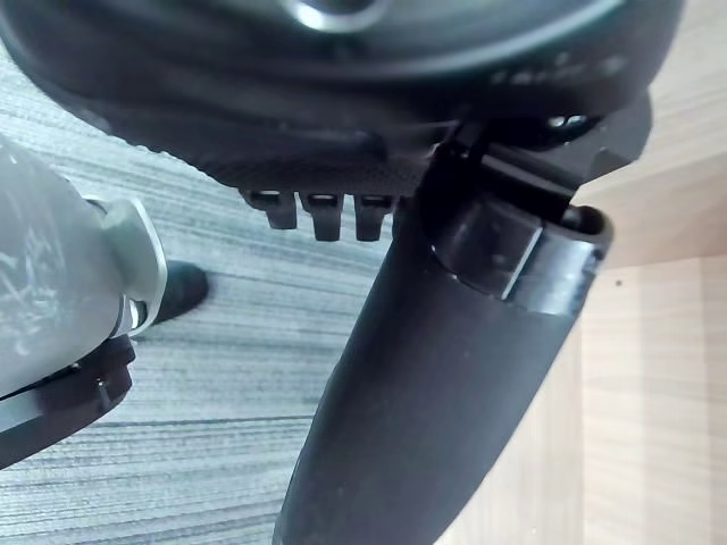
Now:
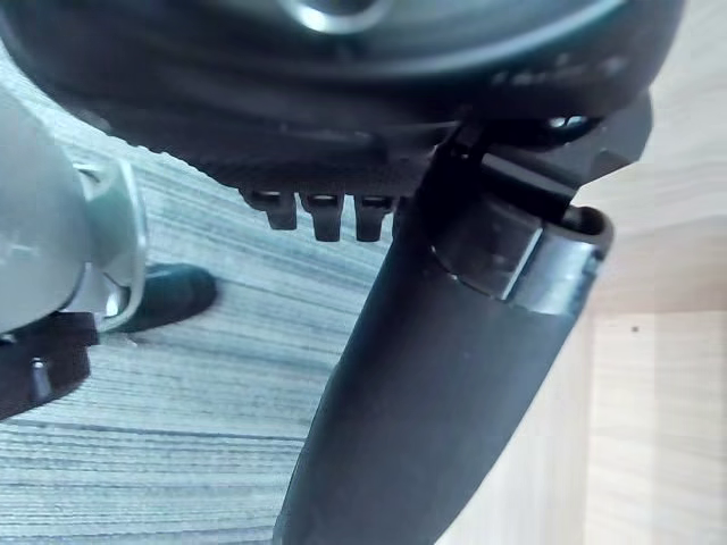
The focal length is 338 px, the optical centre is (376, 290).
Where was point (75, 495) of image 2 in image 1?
[100, 488]
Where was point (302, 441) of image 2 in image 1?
[309, 421]
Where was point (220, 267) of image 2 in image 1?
[208, 260]
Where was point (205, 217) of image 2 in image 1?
[186, 212]
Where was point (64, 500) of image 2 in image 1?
[89, 493]
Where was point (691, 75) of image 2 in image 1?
hidden
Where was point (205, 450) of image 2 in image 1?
[217, 435]
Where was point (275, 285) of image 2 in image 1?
[266, 273]
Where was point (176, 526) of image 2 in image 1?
[199, 506]
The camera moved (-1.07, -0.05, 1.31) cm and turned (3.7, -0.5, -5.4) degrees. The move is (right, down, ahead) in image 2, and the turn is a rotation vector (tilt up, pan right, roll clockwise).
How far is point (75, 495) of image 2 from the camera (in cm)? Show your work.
Match in image 1: (100, 488)
Lens distortion: small
With the camera's turn undone = (100, 488) rotated by (-3.7, 0.5, 5.4) degrees = (75, 489)
Parallax in y = 489 − 495 = -6 px, too small to triangulate
Estimated depth ≈ 33.5 cm
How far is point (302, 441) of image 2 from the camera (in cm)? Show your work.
Match in image 1: (309, 421)
Lens distortion: small
With the camera's turn undone = (309, 421) rotated by (-3.7, 0.5, 5.4) degrees = (297, 439)
Parallax in x = 297 − 302 = -5 px, too small to triangulate
Estimated depth ≈ 45.5 cm
